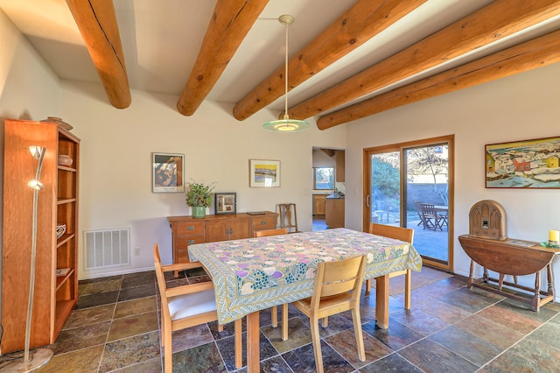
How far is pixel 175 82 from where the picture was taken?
3.56m

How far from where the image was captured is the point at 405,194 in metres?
4.54

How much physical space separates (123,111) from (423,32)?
3815 mm

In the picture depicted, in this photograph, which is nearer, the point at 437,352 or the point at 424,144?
the point at 437,352

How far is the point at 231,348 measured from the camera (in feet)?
6.82

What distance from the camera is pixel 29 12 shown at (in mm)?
2057

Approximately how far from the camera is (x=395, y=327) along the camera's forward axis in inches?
93.2

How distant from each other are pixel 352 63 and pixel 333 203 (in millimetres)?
4556

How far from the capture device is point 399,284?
11.1 feet

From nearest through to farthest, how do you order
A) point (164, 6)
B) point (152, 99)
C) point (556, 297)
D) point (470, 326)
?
point (164, 6) < point (470, 326) < point (556, 297) < point (152, 99)

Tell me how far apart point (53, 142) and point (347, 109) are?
3.97 m

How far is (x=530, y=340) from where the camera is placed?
2.16 m

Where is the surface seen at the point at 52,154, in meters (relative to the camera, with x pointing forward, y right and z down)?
(2.08, -1.81, -0.25)

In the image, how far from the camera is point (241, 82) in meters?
3.53

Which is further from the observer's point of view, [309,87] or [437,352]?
[309,87]

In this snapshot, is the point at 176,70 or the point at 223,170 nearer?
the point at 176,70

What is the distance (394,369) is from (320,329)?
66 cm

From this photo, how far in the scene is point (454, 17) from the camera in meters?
2.13

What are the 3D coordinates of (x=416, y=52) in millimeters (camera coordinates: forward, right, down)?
(2447, 1275, -1259)

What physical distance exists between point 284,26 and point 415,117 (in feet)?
9.53

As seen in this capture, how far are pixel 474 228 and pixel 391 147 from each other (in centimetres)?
187

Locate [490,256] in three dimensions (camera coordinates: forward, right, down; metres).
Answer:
(2.98, 2.40, 0.79)

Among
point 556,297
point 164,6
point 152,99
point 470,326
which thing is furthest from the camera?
point 152,99
